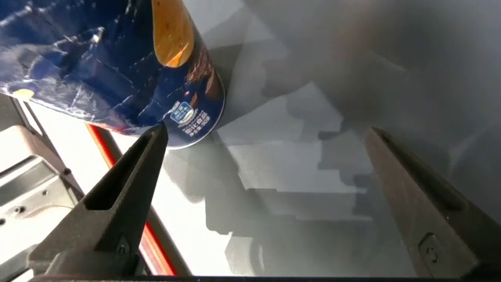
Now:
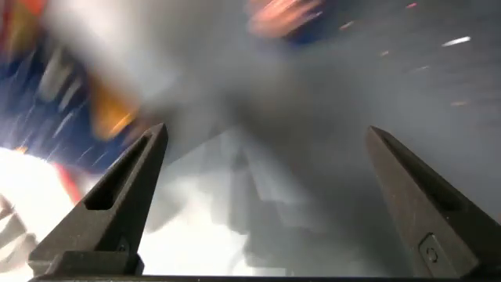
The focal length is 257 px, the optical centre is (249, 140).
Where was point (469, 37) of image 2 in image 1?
out of view
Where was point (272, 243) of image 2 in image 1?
[343, 215]
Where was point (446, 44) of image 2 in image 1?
out of view
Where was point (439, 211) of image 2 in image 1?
on the gripper
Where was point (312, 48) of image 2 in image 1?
out of view
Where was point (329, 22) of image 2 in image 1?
out of view
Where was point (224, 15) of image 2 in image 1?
out of view
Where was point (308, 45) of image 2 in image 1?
out of view
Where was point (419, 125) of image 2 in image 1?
out of view
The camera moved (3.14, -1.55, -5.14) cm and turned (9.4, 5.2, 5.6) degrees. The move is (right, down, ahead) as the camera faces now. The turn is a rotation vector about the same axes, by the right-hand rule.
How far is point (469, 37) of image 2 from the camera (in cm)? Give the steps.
Match in image 1: out of view, so can't triangulate
Depth by eye ≈ 19.1 cm
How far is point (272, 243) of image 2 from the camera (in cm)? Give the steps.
Match in image 1: (343, 215)
Lens distortion: small
Without the rotation = (343, 215) rotated by (-9.4, -5.2, -5.6) degrees = (331, 251)
Shift in x = 331 - 272 = 59 px
Pixels from centre = 331 - 249 = 82 px
Depth = (focal length × move right - pixels from centre × move ahead) / shift = (257 × 3.14 - 82 × (-5.14)) / 59 = (806.98 - (-421.48)) / 59 = 1228.46 / 59 = 20.8 cm
